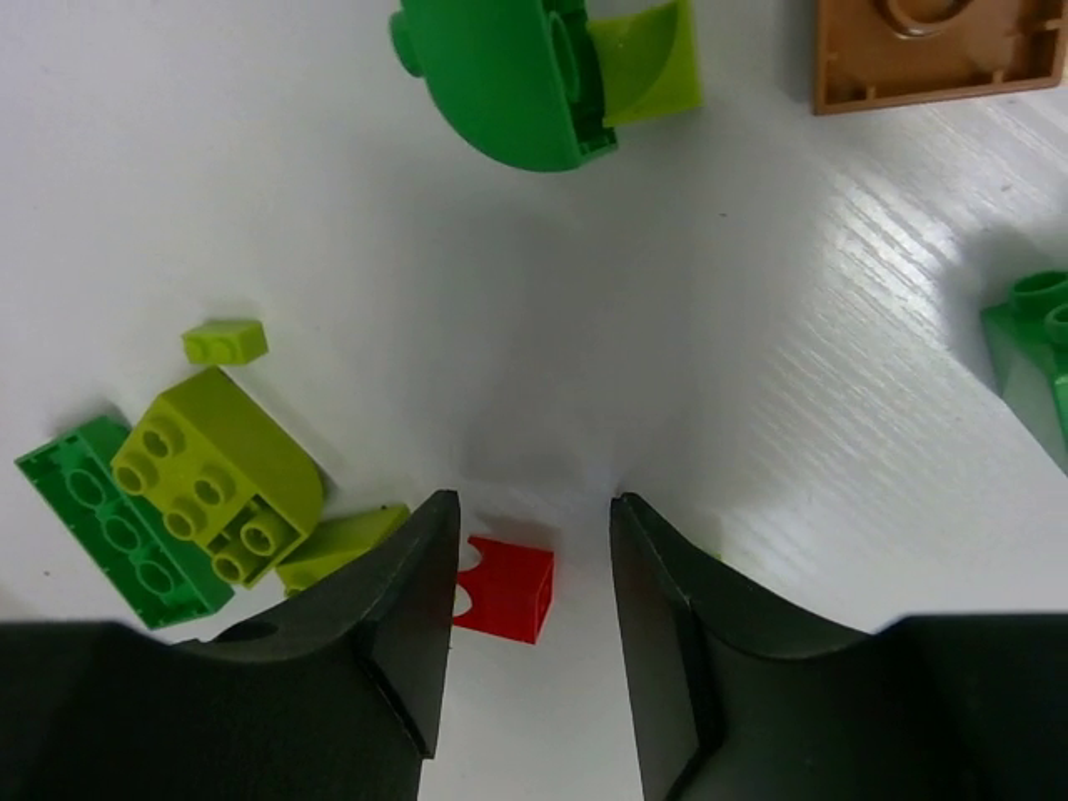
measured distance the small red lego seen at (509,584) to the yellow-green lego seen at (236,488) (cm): 7
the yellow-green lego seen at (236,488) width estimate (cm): 5
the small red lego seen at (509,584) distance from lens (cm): 16
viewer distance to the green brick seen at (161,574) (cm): 20
